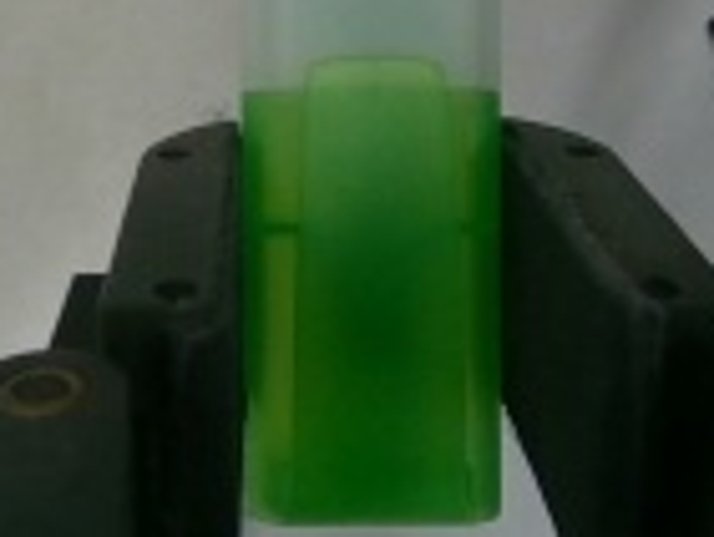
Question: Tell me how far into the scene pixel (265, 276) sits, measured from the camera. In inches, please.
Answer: ~3.5 in

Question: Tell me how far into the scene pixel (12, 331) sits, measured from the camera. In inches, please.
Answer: ~6.1 in

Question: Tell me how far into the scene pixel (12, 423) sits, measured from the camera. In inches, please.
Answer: ~2.6 in

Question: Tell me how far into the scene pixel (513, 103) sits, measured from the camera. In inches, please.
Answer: ~6.9 in

